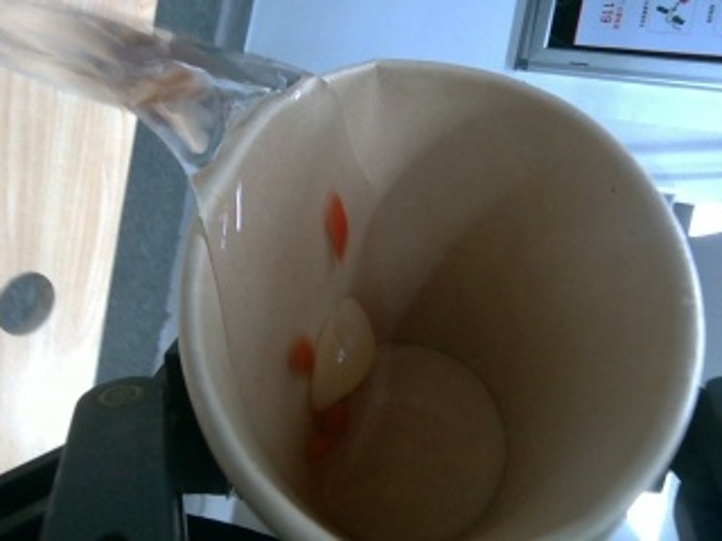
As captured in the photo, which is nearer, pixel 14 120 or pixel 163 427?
pixel 163 427

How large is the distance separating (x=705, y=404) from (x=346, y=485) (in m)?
0.096

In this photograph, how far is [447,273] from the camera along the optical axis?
147 millimetres

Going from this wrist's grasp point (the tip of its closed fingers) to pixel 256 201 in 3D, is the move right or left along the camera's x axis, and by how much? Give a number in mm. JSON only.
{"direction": "left", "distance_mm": 28}

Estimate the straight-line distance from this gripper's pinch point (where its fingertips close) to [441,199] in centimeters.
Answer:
2.9

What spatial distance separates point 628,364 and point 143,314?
154.9 cm

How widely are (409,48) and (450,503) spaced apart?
1480mm

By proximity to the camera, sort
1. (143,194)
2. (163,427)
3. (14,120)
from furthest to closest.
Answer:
(143,194) → (14,120) → (163,427)

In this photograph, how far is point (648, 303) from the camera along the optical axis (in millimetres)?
80

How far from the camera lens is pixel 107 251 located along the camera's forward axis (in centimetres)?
44.9

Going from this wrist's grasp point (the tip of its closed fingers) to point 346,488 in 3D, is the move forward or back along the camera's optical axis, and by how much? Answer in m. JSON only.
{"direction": "forward", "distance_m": 0.024}

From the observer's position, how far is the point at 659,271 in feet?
0.255

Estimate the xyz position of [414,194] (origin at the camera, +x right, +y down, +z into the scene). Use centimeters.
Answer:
(1.3, -1.9, 12.5)

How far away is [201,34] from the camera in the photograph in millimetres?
1457

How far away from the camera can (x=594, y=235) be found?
92 mm

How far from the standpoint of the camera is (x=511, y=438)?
146 mm

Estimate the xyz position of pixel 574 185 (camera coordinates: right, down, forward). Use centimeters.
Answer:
(4.1, -1.6, 9.3)

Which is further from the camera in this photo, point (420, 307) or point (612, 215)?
point (420, 307)

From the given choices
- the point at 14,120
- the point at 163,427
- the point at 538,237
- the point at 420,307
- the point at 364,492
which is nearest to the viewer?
the point at 163,427

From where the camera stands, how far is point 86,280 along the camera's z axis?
433 mm

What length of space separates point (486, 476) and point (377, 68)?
11.4cm

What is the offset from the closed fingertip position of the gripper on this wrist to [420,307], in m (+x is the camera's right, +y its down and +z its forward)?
(0.010, 0.006, 0.050)

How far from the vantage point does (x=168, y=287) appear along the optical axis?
1546 millimetres

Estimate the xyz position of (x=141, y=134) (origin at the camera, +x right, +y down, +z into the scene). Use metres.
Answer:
(-0.584, -0.363, 1.301)

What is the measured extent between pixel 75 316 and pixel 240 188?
42.1 cm

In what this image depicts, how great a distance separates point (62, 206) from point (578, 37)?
135.7 cm

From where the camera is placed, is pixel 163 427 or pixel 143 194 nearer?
pixel 163 427
